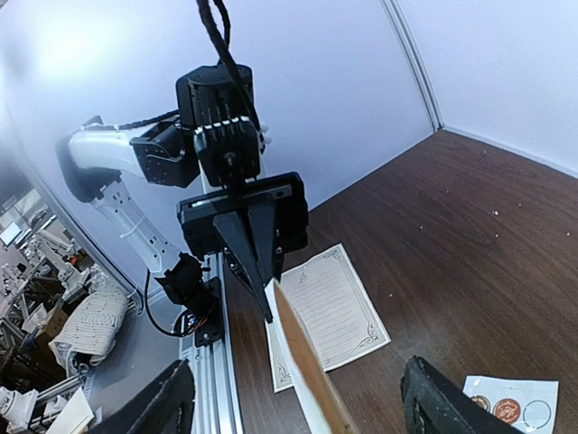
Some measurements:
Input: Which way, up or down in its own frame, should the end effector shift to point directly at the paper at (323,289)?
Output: down
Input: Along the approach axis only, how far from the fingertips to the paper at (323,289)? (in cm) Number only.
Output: 36.6
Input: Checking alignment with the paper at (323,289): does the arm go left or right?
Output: right
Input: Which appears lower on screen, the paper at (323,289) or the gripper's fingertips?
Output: the gripper's fingertips
